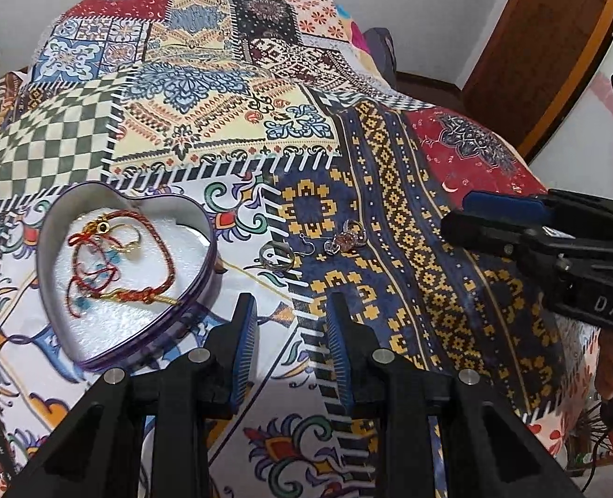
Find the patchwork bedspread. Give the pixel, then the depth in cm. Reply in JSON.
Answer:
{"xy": [208, 125], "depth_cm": 18.1}

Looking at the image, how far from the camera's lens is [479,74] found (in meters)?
1.490

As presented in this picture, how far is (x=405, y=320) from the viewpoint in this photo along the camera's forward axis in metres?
0.164

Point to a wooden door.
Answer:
(548, 45)

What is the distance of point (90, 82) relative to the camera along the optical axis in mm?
180

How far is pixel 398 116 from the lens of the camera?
0.792 ft

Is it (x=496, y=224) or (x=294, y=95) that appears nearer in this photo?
(x=496, y=224)

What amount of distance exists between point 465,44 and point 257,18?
1824mm

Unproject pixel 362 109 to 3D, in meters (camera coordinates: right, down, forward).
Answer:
(0.051, -0.124, 0.233)

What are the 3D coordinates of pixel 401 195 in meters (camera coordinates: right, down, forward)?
(0.079, -0.044, 0.226)

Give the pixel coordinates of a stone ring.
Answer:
(346, 236)

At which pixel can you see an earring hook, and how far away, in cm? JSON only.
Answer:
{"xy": [308, 247], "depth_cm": 18.7}

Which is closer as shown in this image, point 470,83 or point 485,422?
point 485,422

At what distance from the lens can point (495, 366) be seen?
0.156 meters

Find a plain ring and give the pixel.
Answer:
(275, 256)

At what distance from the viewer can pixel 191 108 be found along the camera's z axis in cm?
18.7

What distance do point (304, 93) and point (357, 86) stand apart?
10.12 inches

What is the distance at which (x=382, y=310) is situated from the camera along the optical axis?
0.538 feet

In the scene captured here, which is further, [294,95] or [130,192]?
[294,95]

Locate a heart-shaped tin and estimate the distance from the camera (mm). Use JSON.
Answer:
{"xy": [123, 269], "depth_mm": 120}

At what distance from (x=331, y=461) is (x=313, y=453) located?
0.010m

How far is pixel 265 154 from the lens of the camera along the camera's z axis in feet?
0.609

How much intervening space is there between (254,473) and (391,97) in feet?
1.603
